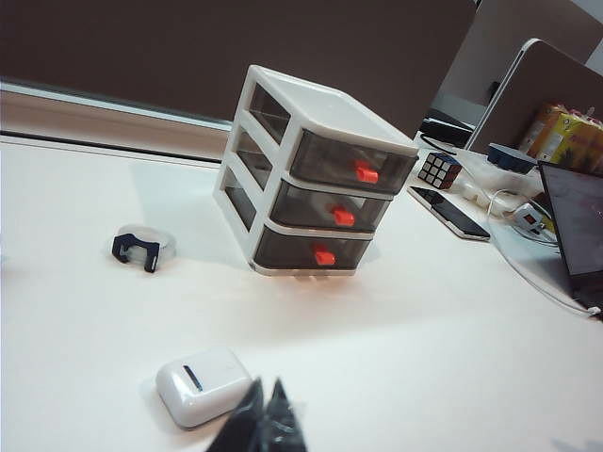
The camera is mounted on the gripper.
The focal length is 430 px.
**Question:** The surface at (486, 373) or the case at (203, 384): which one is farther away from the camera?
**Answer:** the surface at (486, 373)

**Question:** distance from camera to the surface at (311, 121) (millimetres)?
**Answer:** about 359 millimetres

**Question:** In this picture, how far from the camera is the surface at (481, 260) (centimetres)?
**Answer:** about 65.8 centimetres

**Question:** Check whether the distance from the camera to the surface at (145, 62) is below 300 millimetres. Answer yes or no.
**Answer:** no

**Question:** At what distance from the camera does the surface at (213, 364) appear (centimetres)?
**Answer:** about 27.6 centimetres

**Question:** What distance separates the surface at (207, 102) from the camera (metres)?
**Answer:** about 0.675 metres

